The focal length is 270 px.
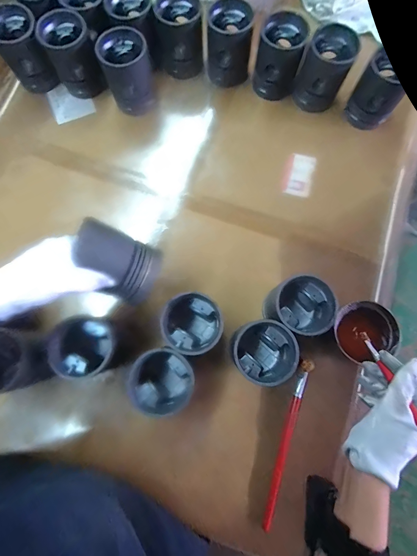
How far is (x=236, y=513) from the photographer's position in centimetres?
44.0

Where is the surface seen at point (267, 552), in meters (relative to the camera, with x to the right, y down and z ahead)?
(0.088, 0.410, 0.408)

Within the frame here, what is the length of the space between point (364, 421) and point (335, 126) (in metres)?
0.581

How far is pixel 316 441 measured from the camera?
18.53 inches

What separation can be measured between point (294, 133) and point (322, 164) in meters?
0.088

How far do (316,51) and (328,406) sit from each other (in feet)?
2.152

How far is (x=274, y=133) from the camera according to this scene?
0.574 m

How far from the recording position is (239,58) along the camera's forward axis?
22.29 inches

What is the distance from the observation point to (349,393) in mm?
482

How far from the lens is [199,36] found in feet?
1.797

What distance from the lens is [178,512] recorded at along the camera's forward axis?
0.443m

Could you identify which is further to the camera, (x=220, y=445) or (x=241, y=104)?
(x=241, y=104)

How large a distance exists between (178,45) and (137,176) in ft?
0.913

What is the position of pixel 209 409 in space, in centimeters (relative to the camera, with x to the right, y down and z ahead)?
(0.1, 23.2, 48.3)

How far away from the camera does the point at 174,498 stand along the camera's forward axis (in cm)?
45.0

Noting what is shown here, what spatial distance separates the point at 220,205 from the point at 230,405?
1.254 ft

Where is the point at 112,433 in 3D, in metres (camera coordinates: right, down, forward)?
(-0.165, 0.267, 0.468)

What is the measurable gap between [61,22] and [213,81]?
0.314 meters

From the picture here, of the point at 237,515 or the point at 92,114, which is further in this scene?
the point at 92,114

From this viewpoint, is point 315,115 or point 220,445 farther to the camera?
point 315,115

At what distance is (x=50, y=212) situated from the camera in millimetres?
576
